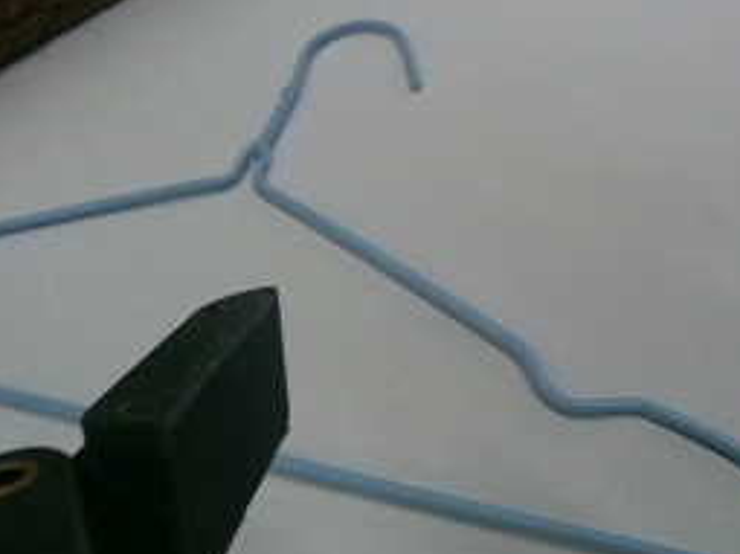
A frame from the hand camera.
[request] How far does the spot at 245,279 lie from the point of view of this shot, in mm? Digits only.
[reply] 231
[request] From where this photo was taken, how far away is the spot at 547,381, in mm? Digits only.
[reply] 181
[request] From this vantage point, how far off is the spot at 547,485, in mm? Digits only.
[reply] 166
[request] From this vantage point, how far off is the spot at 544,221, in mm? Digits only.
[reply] 213
